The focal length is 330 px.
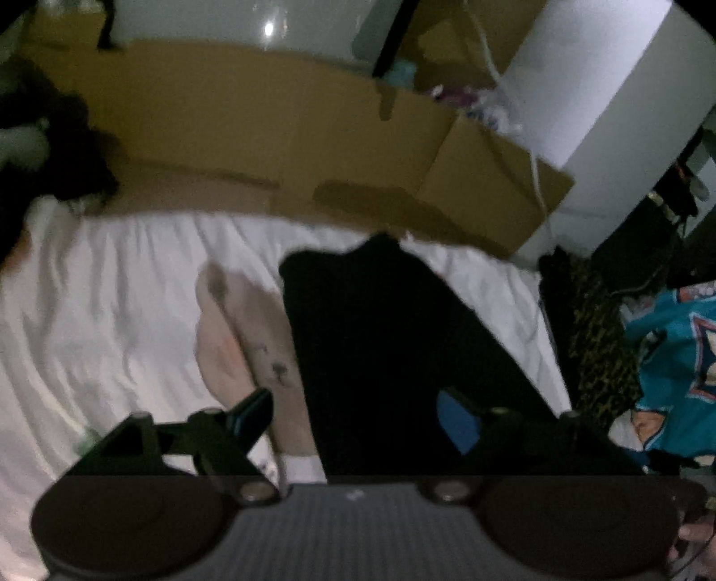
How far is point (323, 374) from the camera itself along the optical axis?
0.988ft

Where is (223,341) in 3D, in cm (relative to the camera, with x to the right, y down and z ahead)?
(-12.7, 2.8, 30.4)

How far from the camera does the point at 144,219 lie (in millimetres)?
353

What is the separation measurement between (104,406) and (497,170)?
574 millimetres

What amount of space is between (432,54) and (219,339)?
688 mm

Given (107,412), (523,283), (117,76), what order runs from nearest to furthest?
(107,412) < (117,76) < (523,283)

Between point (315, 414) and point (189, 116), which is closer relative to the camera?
point (315, 414)

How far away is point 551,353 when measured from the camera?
0.466 meters

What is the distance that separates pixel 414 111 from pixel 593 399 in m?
0.497

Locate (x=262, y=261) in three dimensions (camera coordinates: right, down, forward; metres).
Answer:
(-0.109, -0.061, 0.382)

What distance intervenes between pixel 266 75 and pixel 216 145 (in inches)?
5.49

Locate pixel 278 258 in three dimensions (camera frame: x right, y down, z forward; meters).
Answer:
(-0.093, -0.066, 0.393)

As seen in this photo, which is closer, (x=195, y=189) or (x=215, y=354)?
(x=215, y=354)

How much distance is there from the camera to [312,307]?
12.69 inches

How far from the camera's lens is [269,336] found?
0.333 meters

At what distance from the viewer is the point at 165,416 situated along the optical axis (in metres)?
0.252

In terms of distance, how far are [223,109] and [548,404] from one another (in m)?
0.637

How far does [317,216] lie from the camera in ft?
1.611

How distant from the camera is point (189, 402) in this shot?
266 mm

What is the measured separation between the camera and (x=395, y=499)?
55 millimetres

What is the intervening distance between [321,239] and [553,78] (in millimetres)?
530

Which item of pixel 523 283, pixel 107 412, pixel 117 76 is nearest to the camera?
pixel 107 412
